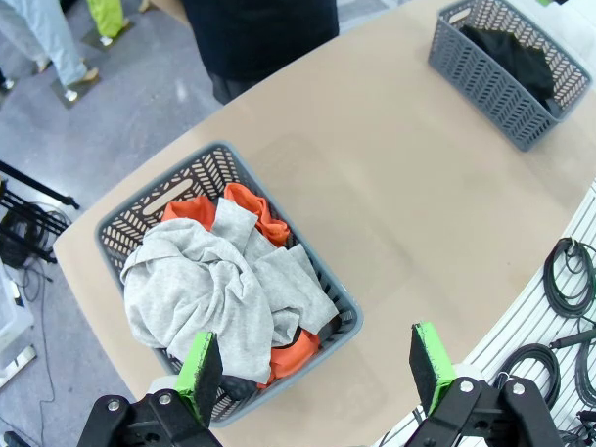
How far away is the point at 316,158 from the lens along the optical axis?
1.917ft

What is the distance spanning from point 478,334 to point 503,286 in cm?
9.2

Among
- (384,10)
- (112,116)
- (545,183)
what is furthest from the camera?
(384,10)

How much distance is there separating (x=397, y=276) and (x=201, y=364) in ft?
1.469

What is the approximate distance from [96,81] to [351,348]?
2.137m

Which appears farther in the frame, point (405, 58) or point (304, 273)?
point (405, 58)

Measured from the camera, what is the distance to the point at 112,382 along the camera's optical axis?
4.184 ft

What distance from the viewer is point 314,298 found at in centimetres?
40.3

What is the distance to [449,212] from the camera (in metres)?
0.547

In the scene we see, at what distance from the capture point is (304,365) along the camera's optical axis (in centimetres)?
37.9

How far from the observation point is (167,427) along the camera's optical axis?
0.267ft

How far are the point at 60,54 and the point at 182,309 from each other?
190.3 cm

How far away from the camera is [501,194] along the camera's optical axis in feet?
1.824

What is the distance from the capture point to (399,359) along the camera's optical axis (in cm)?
48.0

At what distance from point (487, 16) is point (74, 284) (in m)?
0.999

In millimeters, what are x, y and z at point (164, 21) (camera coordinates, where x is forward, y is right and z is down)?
(1958, -876, -1331)

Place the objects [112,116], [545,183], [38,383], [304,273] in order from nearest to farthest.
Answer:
[304,273]
[545,183]
[38,383]
[112,116]

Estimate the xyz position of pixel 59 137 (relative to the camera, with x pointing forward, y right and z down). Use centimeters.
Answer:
(168.9, -138.2, -50.0)

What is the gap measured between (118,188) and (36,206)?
4.441 ft

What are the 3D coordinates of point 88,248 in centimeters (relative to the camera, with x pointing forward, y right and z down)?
(54.7, -36.6, 4.4)

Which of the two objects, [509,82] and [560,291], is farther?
[560,291]

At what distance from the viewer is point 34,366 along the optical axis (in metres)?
1.289

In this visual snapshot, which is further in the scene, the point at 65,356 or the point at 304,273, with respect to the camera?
the point at 65,356
